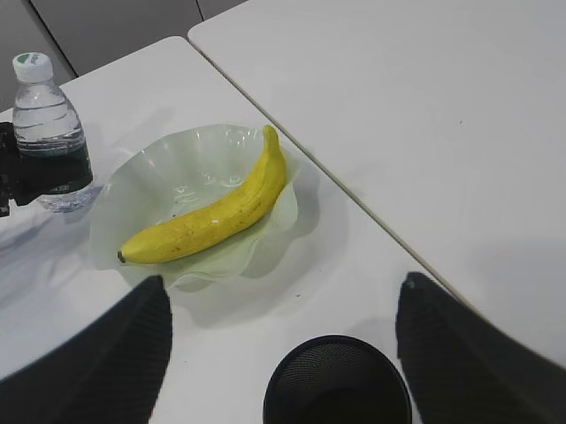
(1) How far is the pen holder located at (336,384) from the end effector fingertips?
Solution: Straight-line range from the fingertips to the pen holder located at (336,384): 0.237 m.
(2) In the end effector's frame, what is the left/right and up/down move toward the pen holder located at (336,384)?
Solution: The alignment correction needed for the pen holder located at (336,384) in the gripper's frame is 0.043 m to the right and 0.189 m down.
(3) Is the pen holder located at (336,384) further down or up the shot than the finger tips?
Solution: The pen holder located at (336,384) is further down in the shot.
